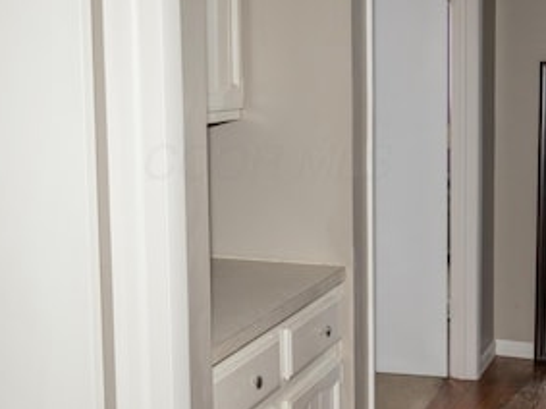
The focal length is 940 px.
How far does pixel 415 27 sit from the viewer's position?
14.0 ft

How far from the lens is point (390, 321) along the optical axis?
4.49 metres

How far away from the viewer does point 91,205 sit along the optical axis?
1555mm

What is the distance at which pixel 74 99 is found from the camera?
5.02ft

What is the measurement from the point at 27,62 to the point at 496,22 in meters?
3.33

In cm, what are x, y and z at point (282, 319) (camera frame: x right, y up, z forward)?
(2, -29, 237)

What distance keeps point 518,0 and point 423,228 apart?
117cm

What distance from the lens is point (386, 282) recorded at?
4.47 meters

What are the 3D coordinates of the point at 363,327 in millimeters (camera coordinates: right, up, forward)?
(276, -372, 2897)

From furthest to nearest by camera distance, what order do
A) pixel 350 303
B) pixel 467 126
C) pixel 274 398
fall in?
pixel 467 126 > pixel 350 303 > pixel 274 398

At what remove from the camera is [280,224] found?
2.84m

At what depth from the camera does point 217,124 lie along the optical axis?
9.47 feet

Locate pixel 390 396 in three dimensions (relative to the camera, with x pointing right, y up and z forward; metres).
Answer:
(0.52, -0.85, 4.21)

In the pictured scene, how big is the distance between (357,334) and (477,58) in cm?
181

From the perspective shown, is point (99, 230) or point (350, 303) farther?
point (350, 303)

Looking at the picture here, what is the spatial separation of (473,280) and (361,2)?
196 cm

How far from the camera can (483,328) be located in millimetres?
4490

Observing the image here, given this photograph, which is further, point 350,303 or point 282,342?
point 350,303

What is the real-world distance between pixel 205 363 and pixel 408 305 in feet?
9.07

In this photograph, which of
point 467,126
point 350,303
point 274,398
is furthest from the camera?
point 467,126

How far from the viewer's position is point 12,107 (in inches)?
62.1

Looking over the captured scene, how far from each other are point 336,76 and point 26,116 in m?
1.30
